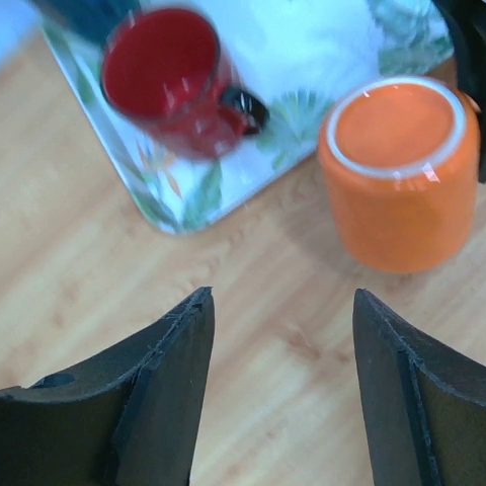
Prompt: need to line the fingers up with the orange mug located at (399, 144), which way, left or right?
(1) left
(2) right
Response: 2

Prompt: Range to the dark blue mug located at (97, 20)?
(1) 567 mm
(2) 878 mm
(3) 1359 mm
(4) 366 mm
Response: 4

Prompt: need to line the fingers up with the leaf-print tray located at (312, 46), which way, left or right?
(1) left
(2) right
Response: 2

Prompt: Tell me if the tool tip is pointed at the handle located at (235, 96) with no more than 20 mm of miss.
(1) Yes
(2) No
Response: 2

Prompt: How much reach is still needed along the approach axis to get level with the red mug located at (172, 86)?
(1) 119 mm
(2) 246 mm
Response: 2

